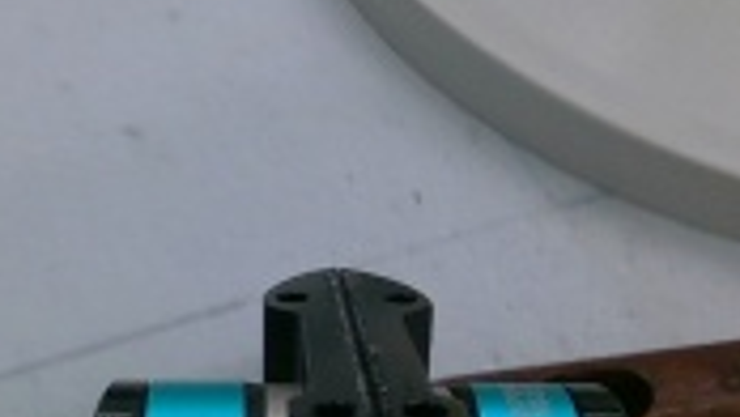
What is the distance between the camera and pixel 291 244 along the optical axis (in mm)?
150

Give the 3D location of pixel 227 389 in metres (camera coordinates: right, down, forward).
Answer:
(-0.013, 0.016, 0.082)

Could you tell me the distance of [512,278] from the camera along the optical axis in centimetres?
15.2

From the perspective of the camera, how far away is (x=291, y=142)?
0.16m

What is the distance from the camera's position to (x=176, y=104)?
16.7 centimetres

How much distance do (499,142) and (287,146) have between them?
38 millimetres

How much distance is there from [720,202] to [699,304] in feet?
0.06

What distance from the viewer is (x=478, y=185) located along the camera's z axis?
163 mm

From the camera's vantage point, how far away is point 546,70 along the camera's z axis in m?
0.17

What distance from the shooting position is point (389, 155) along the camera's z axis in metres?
0.17

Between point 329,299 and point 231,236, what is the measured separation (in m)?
0.06

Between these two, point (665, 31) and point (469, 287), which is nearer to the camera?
point (469, 287)

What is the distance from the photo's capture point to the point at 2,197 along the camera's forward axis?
5.83 inches

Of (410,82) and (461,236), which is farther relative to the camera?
(410,82)

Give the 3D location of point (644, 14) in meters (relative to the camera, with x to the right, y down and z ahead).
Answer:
(0.049, -0.034, 0.179)

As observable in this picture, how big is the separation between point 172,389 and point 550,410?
0.03 m

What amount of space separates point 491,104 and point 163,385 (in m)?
0.10

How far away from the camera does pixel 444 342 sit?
0.467ft

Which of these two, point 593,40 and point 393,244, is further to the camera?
point 593,40

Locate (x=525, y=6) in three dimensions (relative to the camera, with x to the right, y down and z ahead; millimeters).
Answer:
(27, -36, 176)

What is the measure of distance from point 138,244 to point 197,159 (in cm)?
2.1
